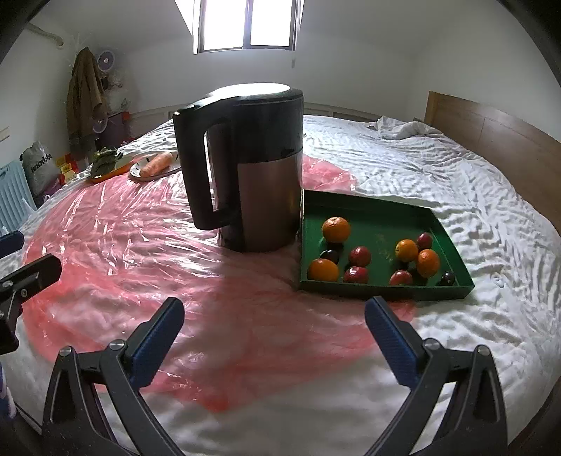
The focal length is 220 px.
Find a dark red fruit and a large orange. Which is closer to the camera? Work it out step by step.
Dark red fruit: pixel (359, 257), depth ≈ 28.8 cm
Large orange: pixel (336, 228), depth ≈ 31.8 cm
Depths: 28.8 < 31.8
Closer to the camera: dark red fruit
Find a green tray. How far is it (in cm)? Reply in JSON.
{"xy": [380, 223], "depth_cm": 38.6}
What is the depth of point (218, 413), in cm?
13.0
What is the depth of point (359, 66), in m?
1.417
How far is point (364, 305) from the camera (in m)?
0.241
